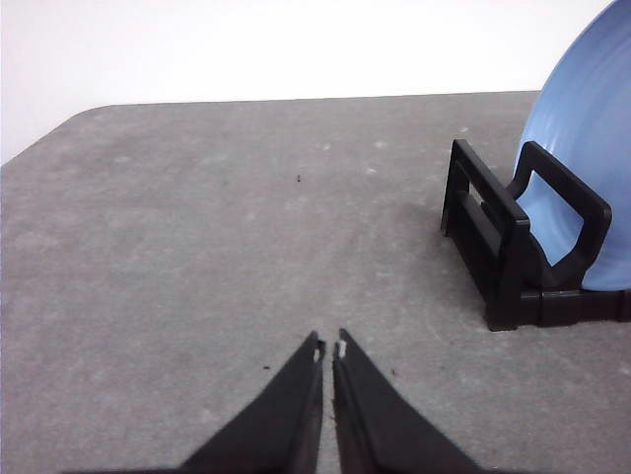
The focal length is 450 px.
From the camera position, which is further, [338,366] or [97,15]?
[97,15]

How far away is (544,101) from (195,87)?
52.5 centimetres

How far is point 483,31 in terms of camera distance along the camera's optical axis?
0.648 meters

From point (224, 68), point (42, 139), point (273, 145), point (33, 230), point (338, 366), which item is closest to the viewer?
point (338, 366)

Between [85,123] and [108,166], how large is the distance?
0.609 feet

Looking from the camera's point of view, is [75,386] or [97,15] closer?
[75,386]

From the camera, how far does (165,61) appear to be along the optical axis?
682 mm

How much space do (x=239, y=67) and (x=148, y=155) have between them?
228 mm

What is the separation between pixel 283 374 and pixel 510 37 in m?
0.694

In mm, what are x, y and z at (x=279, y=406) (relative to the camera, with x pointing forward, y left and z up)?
(85, 9, -32)

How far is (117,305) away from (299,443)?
0.278 m

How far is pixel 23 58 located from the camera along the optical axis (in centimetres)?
68.1

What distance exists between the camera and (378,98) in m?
0.696

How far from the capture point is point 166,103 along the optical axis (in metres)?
0.720

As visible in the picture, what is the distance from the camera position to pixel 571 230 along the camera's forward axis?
30.9 cm

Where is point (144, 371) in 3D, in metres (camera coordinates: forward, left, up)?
(0.265, 0.108, -0.080)

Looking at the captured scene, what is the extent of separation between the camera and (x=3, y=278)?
346 millimetres

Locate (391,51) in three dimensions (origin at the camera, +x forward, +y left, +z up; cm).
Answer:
(66.6, -9.4, 27.3)

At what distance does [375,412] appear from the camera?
0.083 metres

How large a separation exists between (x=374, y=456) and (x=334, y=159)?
1.497ft

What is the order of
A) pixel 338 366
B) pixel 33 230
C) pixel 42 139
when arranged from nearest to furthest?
pixel 338 366, pixel 33 230, pixel 42 139

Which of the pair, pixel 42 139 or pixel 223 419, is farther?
pixel 42 139

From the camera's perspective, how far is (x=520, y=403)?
0.237m
